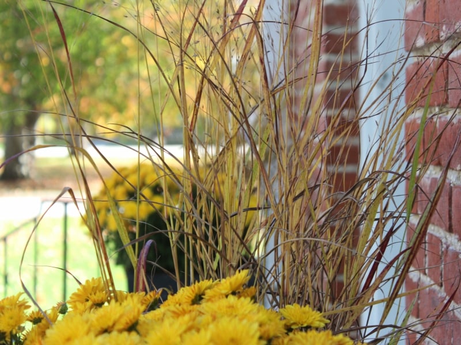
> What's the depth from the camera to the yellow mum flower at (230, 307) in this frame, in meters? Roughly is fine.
Approximately 1.05 meters.
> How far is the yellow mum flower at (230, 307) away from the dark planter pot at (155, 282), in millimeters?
That's roughly 1321 millimeters.
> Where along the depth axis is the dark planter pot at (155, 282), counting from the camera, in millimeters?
Roughly 2345 millimeters from the viewpoint.
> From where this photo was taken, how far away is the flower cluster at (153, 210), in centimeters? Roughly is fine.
Depth: 244 centimeters.
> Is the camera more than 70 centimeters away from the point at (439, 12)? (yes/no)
Yes.
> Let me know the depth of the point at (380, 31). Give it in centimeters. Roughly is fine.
Roughly 158 centimeters.
